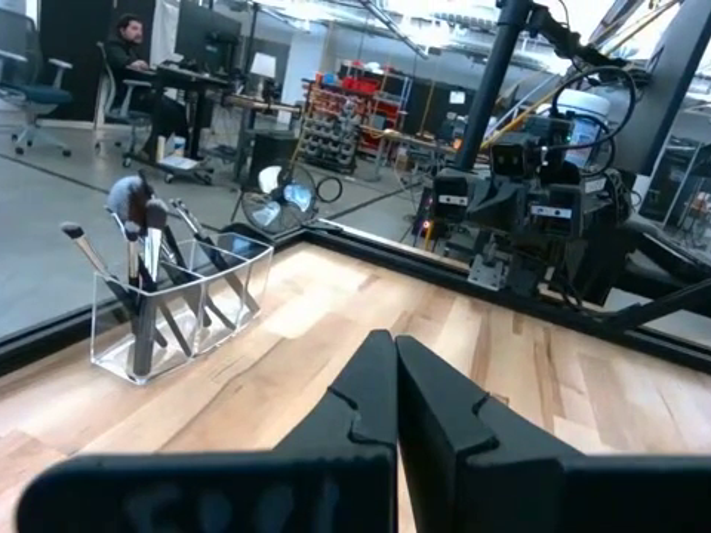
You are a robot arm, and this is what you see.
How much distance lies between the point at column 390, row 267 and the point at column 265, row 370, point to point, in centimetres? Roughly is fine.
Approximately 27 centimetres.
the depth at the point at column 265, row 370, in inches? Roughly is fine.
The point at column 265, row 370 sits about 14 inches away.
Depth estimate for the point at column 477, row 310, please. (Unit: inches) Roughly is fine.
I'd say 21 inches.
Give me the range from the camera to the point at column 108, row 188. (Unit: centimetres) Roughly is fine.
Estimated at 276 centimetres.
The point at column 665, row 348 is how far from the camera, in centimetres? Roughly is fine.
Its depth is about 55 centimetres.
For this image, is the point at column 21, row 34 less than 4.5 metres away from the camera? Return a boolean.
true
